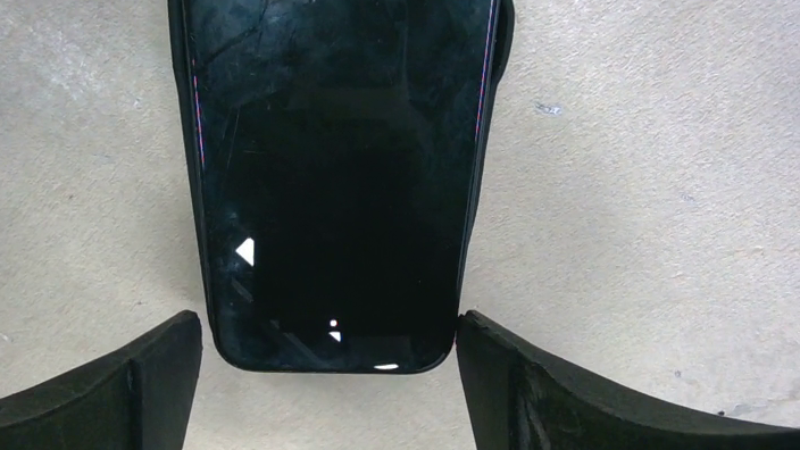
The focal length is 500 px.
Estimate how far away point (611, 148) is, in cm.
13.9
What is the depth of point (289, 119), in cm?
11.5
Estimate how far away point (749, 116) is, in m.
0.14
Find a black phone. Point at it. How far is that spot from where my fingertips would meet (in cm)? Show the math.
Where the fingertips would meet: pixel (328, 321), depth ≈ 15.0 cm
Black phone: pixel (336, 80), depth ≈ 11.2 cm
Ahead = object depth - fingertip depth = 11.2 - 15.0 = -3.8 cm
Right of the fingertips ≈ 0.2 cm
Down from the fingertips ≈ -5.9 cm
Distance = sqrt(ahead^2 + right^2 + down^2) = sqrt((-3.8)^2 + 0.2^2 + (-5.9)^2) = 7.0 cm
